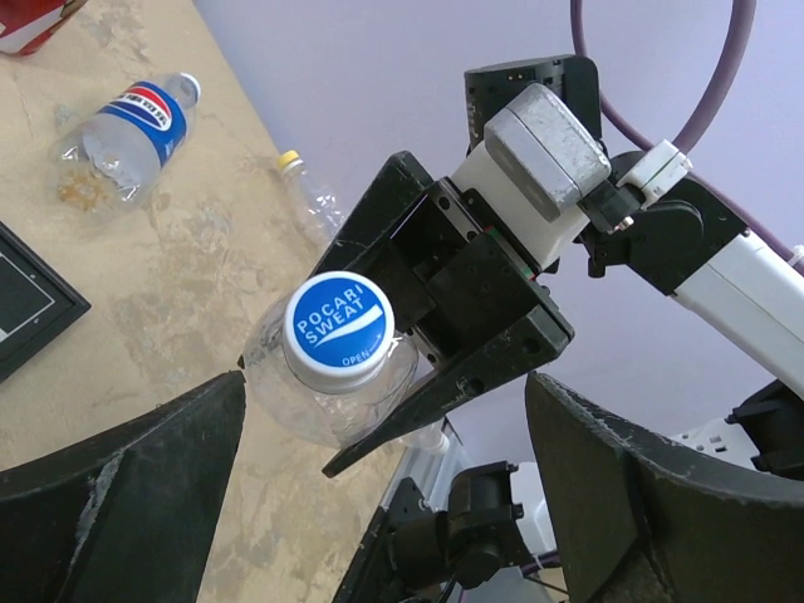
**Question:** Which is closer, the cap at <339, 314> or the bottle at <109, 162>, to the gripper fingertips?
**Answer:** cap

